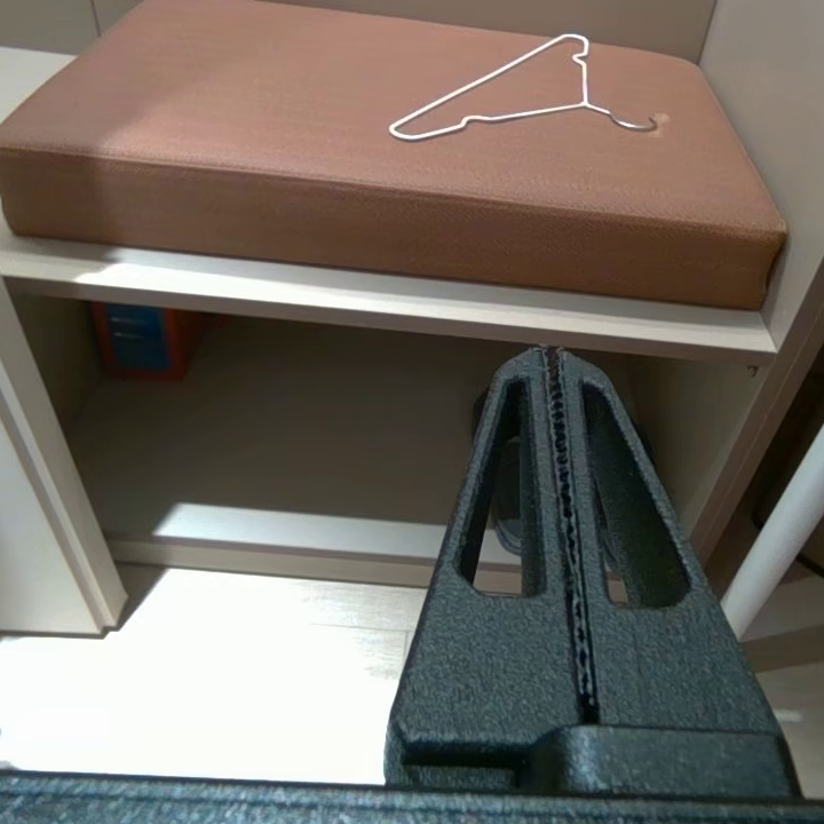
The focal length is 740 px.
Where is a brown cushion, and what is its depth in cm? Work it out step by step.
Position in the image: (201, 141)
Opposite edges: (20, 105), (761, 181)
Apparent size = √((761 - 20)² + (181 - 105)²) = 745 px
Physical size ≈ 66.0 cm
Depth = focal length × physical size / apparent size = 740 × 66.0 / 745 = 65.6 cm
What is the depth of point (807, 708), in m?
0.84
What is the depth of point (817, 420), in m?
0.87
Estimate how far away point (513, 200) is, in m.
0.61
